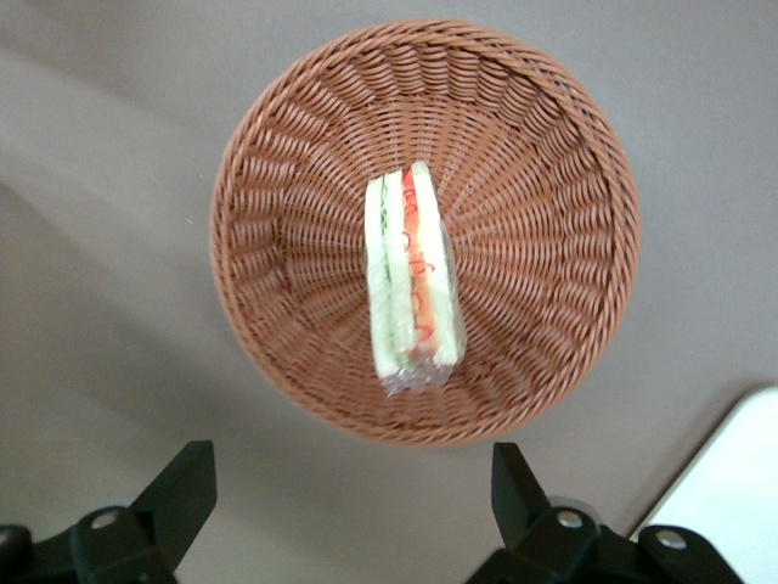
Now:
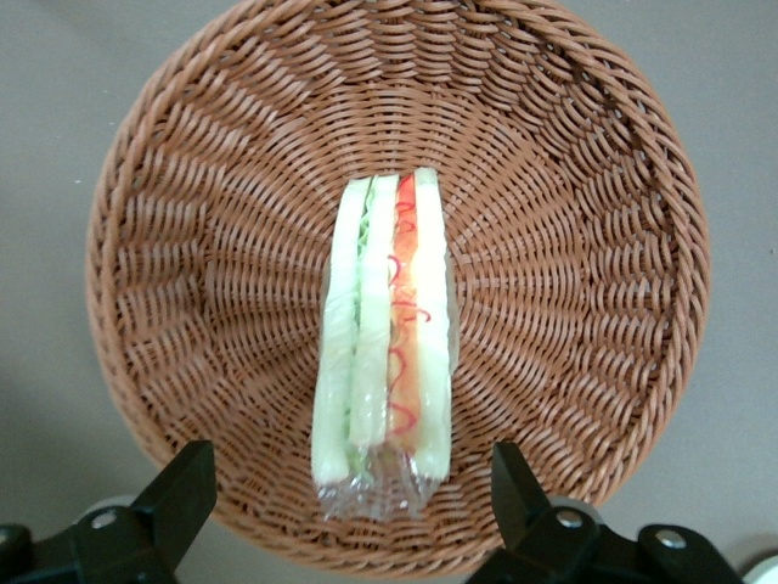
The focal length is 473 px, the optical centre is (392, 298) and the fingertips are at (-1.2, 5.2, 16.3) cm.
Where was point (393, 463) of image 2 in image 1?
[421, 357]
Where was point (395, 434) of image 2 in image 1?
[421, 342]
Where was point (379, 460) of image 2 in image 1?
[413, 357]
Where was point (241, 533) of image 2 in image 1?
[347, 429]
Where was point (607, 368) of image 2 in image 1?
[582, 274]
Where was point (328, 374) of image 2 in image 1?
[376, 315]
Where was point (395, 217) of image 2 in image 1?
[403, 202]
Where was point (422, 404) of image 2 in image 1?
[434, 322]
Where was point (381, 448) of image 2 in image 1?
[412, 351]
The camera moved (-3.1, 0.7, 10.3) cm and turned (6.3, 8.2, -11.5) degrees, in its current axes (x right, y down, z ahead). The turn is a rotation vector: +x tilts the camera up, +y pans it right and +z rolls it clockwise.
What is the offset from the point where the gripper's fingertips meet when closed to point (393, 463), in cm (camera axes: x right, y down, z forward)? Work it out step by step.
Same point in image 1: (421, 357)
Lens distortion: small
Without the rotation = (421, 357) rotated by (-6.3, -8.2, 11.5) degrees = (335, 409)
Parallax in x = 335 - 393 = -58 px
Pixels from centre = 335 - 392 = -57 px
Depth = (focal length · move right - pixels from centre · move ahead) / parallax = (473 · (-3.1) - (-57) · 10.3) / (-58) = (-1466.3 - (-587.1)) / (-58) = -879.2 / (-58) = 15.2 cm
Right of the camera = (x - centre x) · depth / focal length = (393 - 392) · 15.2 / 473 = 0.0 cm
Down from the camera = (y - centre y) · depth / focal length = (463 - 298) · 15.2 / 473 = 5.3 cm
From the fingertips = (right, down, depth) - fingertips = (0.0, 5.3, 15.2) - (-1.2, 5.2, 16.3) = (1.2, 0.1, -1.1) cm
Between the fingers? yes
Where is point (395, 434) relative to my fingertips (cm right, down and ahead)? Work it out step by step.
Same point in image 1: (421, 342)
Lens distortion: small
Without the rotation = (421, 342) rotated by (-6.3, -8.2, 11.5) degrees = (339, 393)
Parallax in x = 339 - 395 = -56 px
Pixels from centre = 339 - 392 = -53 px
Depth = (focal length · move right - pixels from centre · move ahead) / parallax = (473 · (-3.1) - (-53) · 10.3) / (-56) = (-1466.3 - (-545.9)) / (-56) = -920.4 / (-56) = 16.4 cm
Right of the camera = (x - centre x) · depth / focal length = (395 - 392) · 16.4 / 473 = 0.1 cm
Down from the camera = (y - centre y) · depth / focal length = (434 - 298) · 16.4 / 473 = 4.7 cm
From the fingertips = (right, down, depth) - fingertips = (0.1, 4.7, 16.4) - (-1.2, 5.2, 16.3) = (1.3, -0.5, 0.1) cm
Between the fingers? yes
